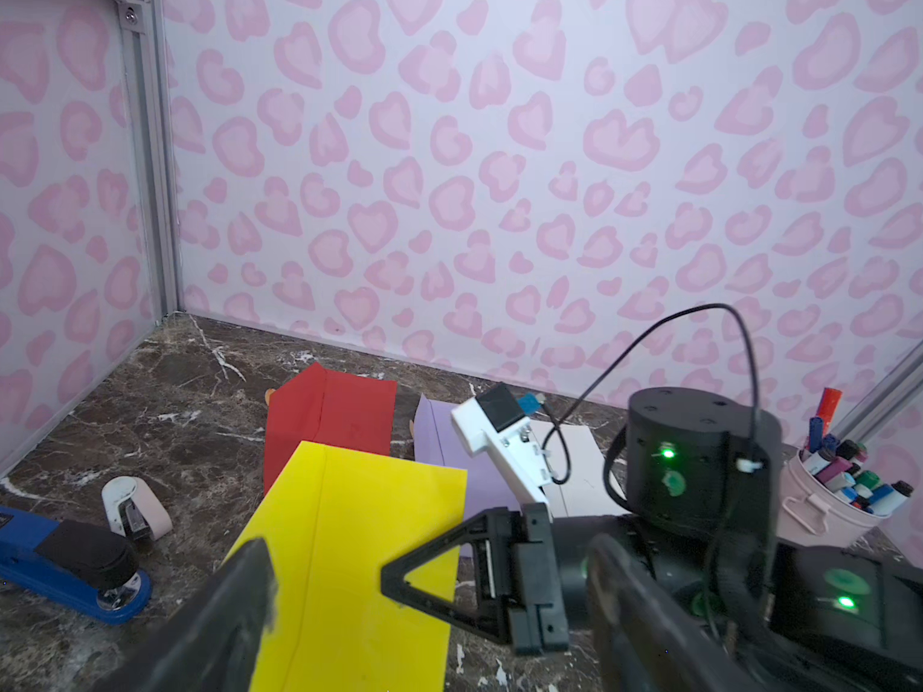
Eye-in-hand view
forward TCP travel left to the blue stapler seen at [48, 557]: 128 millimetres
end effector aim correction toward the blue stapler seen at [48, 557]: 271 millimetres to the left / 181 millimetres down
